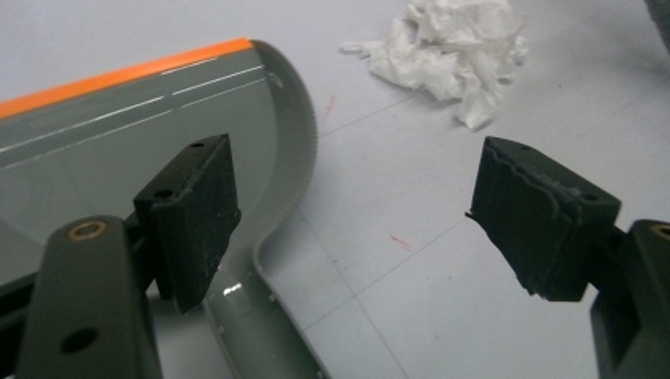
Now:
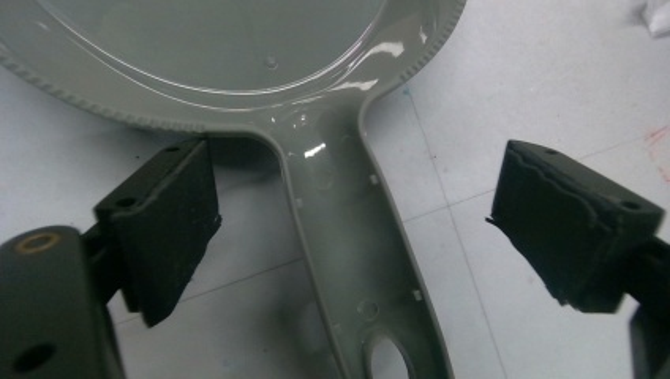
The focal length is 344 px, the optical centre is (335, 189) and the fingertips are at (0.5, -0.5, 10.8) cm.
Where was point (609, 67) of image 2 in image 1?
[449, 159]
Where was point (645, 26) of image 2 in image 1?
[465, 126]
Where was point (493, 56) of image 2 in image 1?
[362, 175]
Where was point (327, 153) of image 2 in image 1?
[244, 286]
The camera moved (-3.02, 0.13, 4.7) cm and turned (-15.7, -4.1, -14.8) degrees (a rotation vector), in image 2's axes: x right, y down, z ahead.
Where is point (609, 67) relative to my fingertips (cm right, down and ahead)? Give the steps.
Match in image 1: (449, 159)
Lens distortion: small
Corrected for the turn = (449, 159) rotated by (15.7, 4.1, 14.8) degrees = (501, 95)
Shift in x = 501 − 609 = -108 px
Pixels from centre = 501 − 335 = 166 px
Depth = (focal length × move right − pixels from centre × move ahead) / shift = (344 × (-3.02) − 166 × 4.7) / (-108) = (-1038.88 − 780.2) / (-108) = -1819.08 / (-108) = 16.8 cm
Right of the camera ≈ 13.5 cm
Down from the camera ≈ -6.1 cm
Offset = (right, down, depth) − fingertips = (13.5, -6.1, 16.8) − (0.5, -0.5, 10.8) = (13.0, -5.6, 6.0) cm
Is that point where the fingertips would close? no
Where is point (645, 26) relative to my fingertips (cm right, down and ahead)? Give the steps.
Match in image 1: (465, 126)
Lens distortion: small
Corrected for the turn = (465, 126) rotated by (15.7, 4.1, 14.8) degrees = (532, 63)
Shift in x = 532 − 645 = -113 px
Pixels from centre = 532 − 335 = 197 px
Depth = (focal length × move right − pixels from centre × move ahead) / shift = (344 × (-3.02) − 197 × 4.7) / (-113) = (-1038.88 − 925.9) / (-113) = -1964.78 / (-113) = 17.4 cm
Right of the camera = (x − centre x) × depth / focal length = (645 − 335) × 17.4 / 344 = 15.7 cm
Down from the camera = (y − centre y) × depth / focal length = (26 − 189) × 17.4 / 344 = -8.2 cm
Offset = (right, down, depth) − fingertips = (15.7, -8.2, 17.4) − (0.5, -0.5, 10.8) = (15.2, -7.7, 6.6) cm
Is that point where the fingertips would close? no
